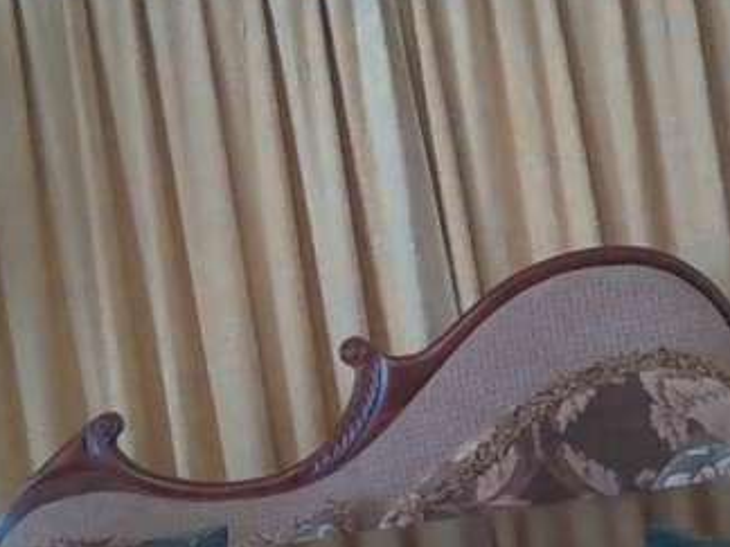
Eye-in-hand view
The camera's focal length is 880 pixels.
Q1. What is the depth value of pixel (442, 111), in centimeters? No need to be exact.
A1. Depth: 242 centimeters.

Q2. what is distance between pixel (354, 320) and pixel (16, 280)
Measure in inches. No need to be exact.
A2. About 37 inches, straight-line.

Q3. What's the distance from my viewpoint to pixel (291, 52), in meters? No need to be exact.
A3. Around 2.45 meters.

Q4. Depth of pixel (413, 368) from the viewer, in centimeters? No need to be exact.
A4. About 186 centimeters from the camera.

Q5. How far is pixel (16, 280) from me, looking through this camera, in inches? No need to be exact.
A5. The camera is 98 inches from pixel (16, 280).

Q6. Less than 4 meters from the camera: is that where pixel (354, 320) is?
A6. Yes

